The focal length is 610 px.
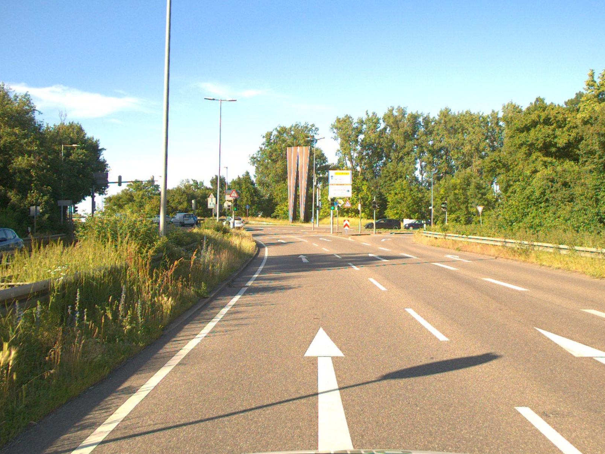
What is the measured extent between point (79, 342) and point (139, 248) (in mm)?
5233

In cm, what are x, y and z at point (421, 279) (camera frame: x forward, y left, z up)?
(1592, -312, -130)

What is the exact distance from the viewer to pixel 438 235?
36.9 meters

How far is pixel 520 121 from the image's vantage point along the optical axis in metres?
46.2

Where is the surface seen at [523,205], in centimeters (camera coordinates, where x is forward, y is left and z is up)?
(3302, -1215, 111)

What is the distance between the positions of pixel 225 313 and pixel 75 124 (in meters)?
71.7

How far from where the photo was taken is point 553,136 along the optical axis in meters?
44.0

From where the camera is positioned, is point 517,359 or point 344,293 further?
point 344,293

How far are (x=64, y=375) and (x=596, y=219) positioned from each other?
80.1 feet

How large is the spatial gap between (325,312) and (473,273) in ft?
28.2

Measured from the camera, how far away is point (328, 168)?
194ft

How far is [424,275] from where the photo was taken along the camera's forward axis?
1707cm

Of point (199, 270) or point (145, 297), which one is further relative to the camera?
point (199, 270)

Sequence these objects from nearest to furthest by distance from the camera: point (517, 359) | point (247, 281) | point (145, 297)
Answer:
1. point (517, 359)
2. point (145, 297)
3. point (247, 281)

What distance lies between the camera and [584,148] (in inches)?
968

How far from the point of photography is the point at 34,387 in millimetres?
5294

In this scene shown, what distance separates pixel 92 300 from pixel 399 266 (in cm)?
1290

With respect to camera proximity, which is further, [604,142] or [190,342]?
[604,142]

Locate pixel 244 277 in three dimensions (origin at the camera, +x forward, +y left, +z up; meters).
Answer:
(16.87, 1.59, -1.32)

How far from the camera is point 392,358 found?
6821 mm

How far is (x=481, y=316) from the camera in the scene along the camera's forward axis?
9.71m

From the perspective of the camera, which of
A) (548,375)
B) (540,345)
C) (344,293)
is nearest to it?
(548,375)

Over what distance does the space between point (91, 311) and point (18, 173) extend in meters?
42.7
